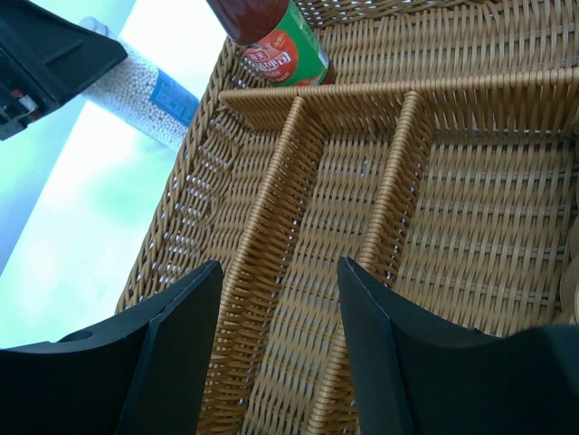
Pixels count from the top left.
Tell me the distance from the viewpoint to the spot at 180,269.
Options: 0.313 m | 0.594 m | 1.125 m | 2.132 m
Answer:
0.313 m
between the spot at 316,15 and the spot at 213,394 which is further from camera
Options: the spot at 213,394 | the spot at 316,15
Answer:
the spot at 316,15
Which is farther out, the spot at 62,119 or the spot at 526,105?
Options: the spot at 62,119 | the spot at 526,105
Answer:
the spot at 62,119
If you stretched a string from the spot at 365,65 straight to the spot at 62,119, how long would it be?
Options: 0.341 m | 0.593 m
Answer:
0.593 m
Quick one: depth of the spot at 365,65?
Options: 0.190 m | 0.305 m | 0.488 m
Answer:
0.305 m
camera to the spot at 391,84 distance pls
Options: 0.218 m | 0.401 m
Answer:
0.218 m
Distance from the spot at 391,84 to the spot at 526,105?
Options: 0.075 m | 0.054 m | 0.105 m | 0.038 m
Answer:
0.075 m
